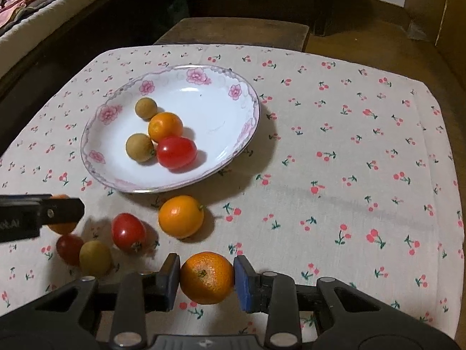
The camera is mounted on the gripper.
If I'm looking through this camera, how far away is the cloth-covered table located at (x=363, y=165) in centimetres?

21.7

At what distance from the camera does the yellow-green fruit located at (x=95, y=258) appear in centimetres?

19.9

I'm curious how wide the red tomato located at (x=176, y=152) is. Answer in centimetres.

3.6

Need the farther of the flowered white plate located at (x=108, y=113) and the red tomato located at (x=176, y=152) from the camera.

flowered white plate

